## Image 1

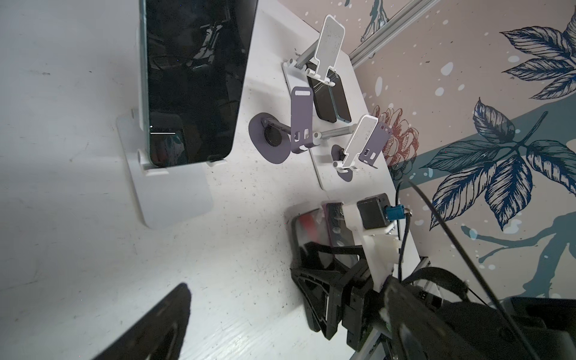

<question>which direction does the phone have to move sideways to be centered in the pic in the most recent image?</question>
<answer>right</answer>
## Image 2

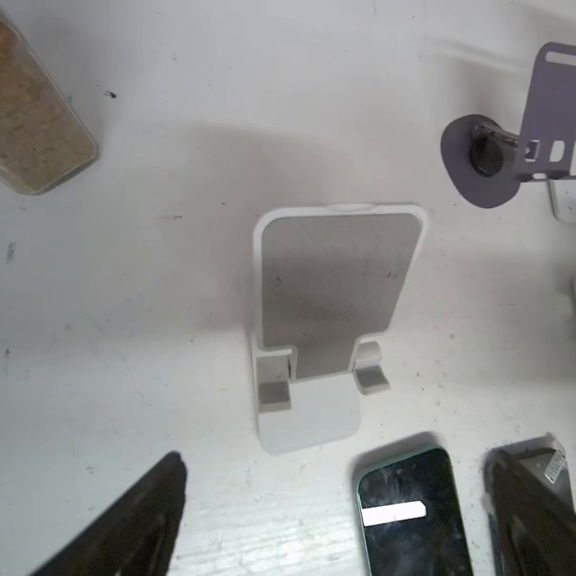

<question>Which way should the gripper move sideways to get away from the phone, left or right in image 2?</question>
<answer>left</answer>
